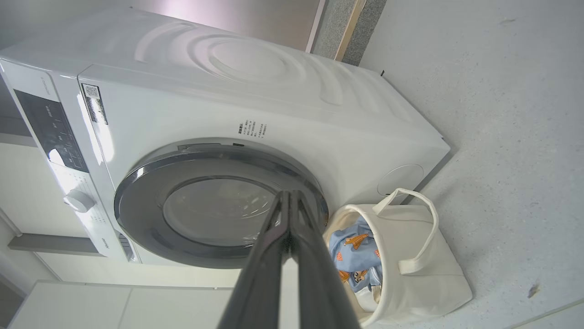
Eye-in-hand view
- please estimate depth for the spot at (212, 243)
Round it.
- roughly 0.68 metres
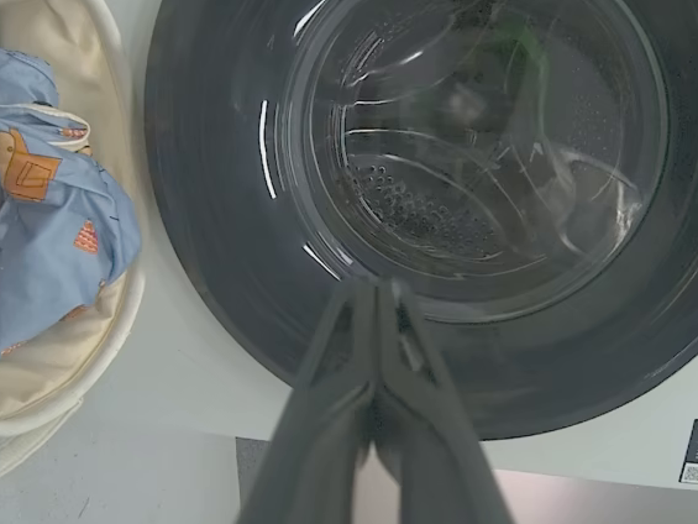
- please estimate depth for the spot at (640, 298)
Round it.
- roughly 0.46 metres
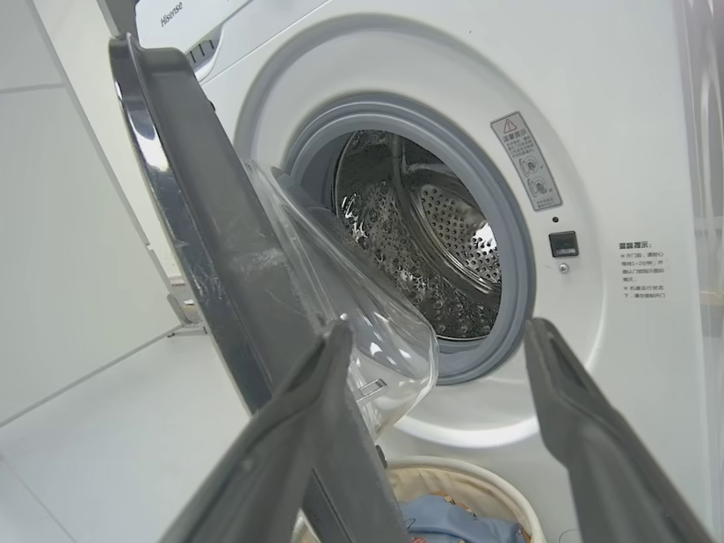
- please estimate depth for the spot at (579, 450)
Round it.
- roughly 0.07 metres
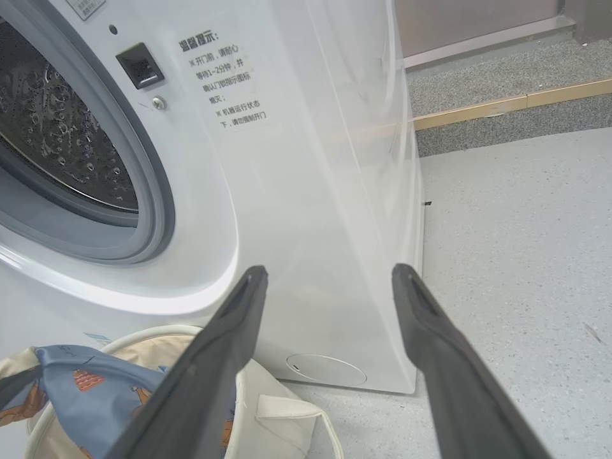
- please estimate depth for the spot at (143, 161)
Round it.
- roughly 0.25 metres
